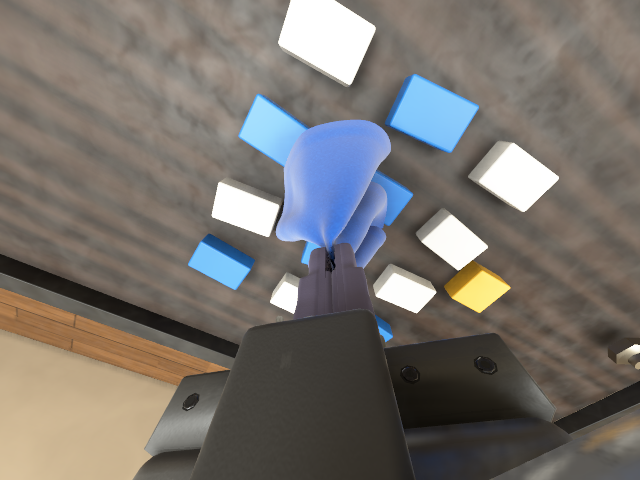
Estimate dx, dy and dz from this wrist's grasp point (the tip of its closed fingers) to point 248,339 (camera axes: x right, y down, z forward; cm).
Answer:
(-2.6, 0.7, -10.3)

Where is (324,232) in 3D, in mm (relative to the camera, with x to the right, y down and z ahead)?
(3, -5, 150)

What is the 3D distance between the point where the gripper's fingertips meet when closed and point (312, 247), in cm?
16.8

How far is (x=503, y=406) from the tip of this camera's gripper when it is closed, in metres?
0.113

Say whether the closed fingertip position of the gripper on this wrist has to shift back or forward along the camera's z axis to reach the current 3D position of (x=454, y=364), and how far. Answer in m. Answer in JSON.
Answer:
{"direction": "back", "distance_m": 0.098}

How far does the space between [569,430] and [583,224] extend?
1.746 ft

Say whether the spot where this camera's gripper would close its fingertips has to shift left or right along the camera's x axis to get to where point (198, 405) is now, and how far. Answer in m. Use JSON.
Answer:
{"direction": "left", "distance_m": 0.043}

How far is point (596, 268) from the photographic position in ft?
1.188

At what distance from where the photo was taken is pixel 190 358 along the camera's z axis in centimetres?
161.7

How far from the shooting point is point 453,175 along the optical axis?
0.991ft

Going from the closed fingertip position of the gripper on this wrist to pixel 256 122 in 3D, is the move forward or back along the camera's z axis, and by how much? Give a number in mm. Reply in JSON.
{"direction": "forward", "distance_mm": 96}

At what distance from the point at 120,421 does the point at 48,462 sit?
29.8 cm

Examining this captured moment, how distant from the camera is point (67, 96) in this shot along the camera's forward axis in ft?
0.889

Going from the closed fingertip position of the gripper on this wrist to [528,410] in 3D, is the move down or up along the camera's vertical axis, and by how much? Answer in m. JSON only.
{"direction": "down", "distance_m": 0.019}

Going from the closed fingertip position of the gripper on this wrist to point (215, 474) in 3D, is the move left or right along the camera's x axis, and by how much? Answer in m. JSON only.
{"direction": "left", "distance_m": 0.024}

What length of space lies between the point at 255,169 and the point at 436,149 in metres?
0.224

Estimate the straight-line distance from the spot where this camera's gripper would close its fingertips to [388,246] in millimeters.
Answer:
216

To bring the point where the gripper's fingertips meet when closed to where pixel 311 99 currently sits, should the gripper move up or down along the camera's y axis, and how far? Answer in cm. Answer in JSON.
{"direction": "up", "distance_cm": 17.2}

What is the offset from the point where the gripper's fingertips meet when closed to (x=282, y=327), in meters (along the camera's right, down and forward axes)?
(-0.018, 0.005, -0.103)

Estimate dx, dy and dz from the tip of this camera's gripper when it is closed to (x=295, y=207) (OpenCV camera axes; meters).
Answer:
(-0.030, -0.042, 0.041)
